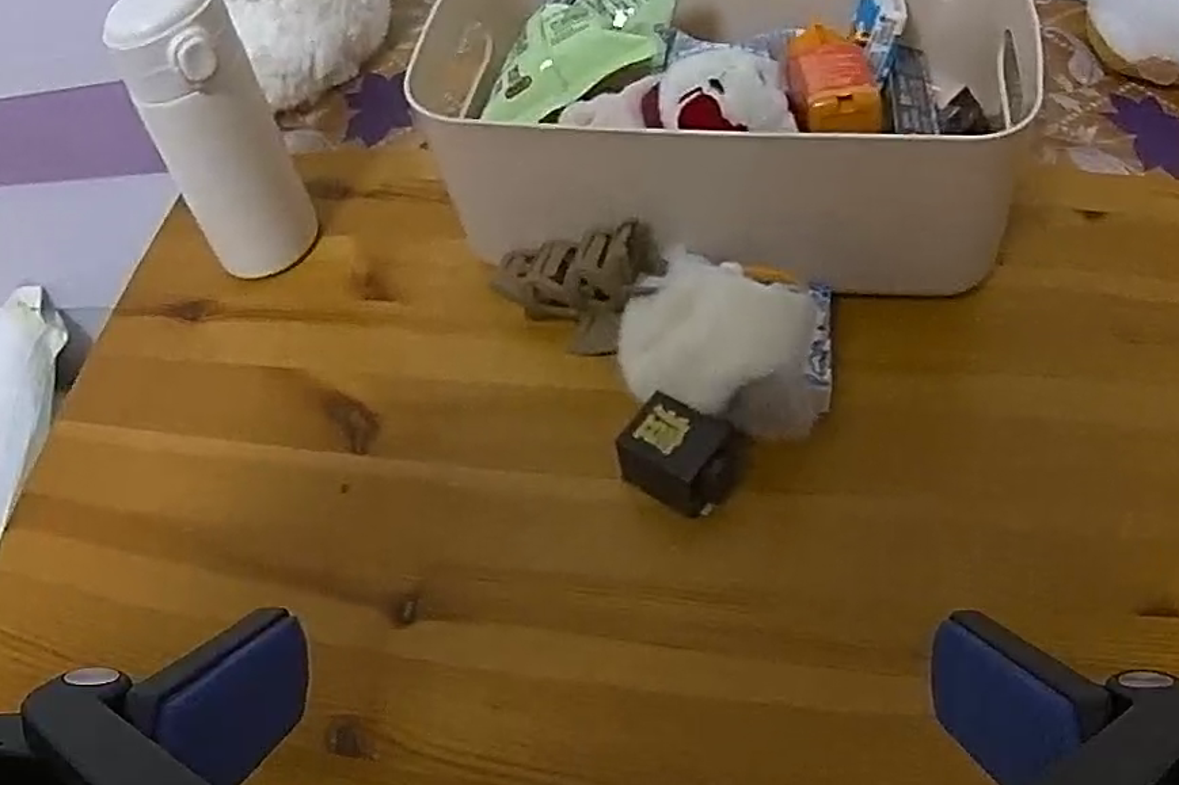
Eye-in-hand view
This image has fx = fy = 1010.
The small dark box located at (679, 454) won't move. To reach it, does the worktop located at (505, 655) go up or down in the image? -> up
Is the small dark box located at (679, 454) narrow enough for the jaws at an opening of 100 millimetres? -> yes
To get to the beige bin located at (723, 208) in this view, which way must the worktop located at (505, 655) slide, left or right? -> right
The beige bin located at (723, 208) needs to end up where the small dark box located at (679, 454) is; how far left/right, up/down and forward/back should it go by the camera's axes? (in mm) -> left 21 millimetres, down 106 millimetres and back 22 millimetres
